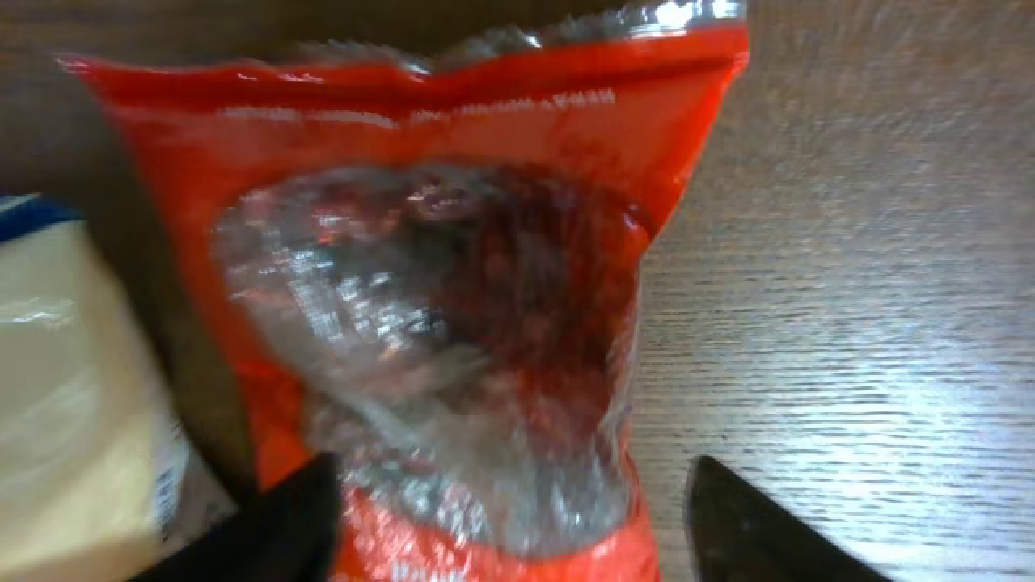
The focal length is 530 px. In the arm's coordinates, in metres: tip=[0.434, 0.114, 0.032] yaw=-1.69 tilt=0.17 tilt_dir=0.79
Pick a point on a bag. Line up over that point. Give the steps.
Bag: pixel (418, 202)
Spot straight below the gripper: (515, 465)
Error right in the picture ≈ -0.018 m
Error up in the picture ≈ 0.049 m
Picture right, in the arm's axes = (cos(yaw), sin(yaw)) = (cos(-1.69), sin(-1.69)) = (-0.119, -0.993)
Picture up, in the arm's axes = (-sin(yaw), cos(yaw)) = (0.993, -0.119)
Move = error right × picture right + error up × picture up = -0.018 × (-0.119, -0.993) + 0.049 × (0.993, -0.119) = (0.051, 0.012) m
Target = tip + move = (0.434, 0.114) + (0.051, 0.012) = (0.485, 0.126) m
Distance to move = √(0.051² + 0.012²) = 0.052 m
Lined up already (within 0.02 m)? 0.052 ≥ 0.02, so no
